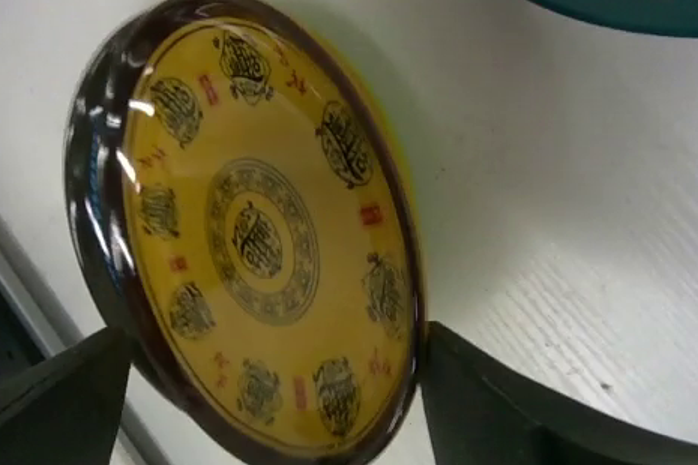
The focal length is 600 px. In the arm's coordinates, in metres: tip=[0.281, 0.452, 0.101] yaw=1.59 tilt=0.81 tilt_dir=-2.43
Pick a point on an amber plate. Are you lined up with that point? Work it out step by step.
Amber plate: at (252, 233)
Where the gripper would land if lowered straight down: (271, 336)
Error right in the image: about -0.002 m
Error up in the image: about 0.027 m
Image right, in the arm's axes = (cos(yaw), sin(yaw)) = (cos(1.59), sin(1.59)) = (-0.019, 1.000)
Image up, in the arm's axes = (-sin(yaw), cos(yaw)) = (-1.000, -0.019)
Move = error right * image right + error up * image up = -0.002 * (-0.019, 1.000) + 0.027 * (-1.000, -0.019) = (-0.027, -0.003) m
Goal = tip + move = (0.281, 0.452) + (-0.027, -0.003) = (0.254, 0.449) m
Distance to move = sqrt((-0.027)^2 + (-0.003)^2) = 0.027 m
Lined up (within 0.02 m)? 0.027 >= 0.02, so no
